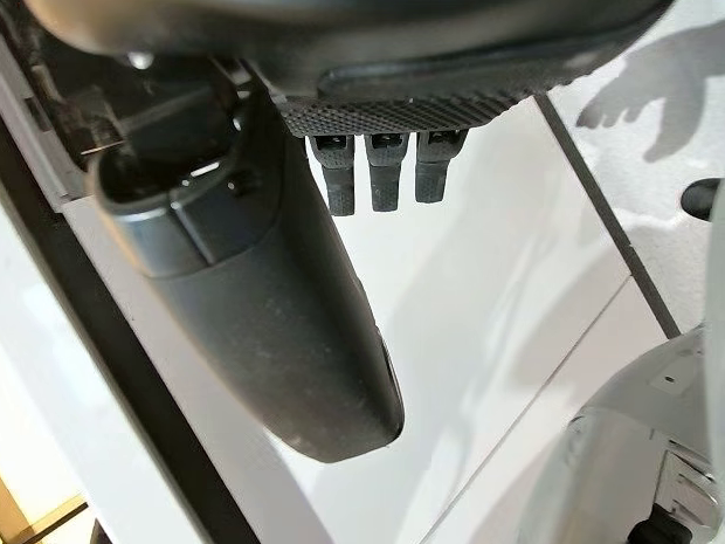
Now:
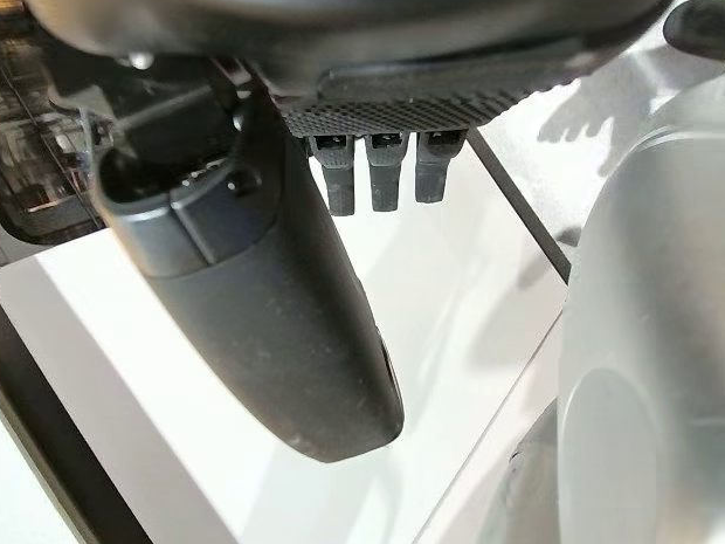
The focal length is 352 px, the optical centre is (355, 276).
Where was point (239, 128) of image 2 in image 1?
on the gripper
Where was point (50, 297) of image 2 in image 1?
hidden
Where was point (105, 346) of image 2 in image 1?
hidden
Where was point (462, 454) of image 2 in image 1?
[504, 424]
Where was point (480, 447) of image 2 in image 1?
[522, 419]
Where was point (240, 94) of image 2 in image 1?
on the gripper
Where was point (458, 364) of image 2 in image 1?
[505, 335]
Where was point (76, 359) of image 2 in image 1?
[144, 301]
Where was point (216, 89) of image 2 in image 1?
on the gripper
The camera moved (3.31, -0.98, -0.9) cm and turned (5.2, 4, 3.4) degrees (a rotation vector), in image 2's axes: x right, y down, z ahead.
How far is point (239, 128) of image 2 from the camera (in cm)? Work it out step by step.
In image 1: it moves with the camera, so can't triangulate
Estimated depth ~ 5.2 cm
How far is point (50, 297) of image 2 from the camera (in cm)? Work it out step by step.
In image 1: hidden, so can't triangulate
Estimated depth ~ 30.6 cm
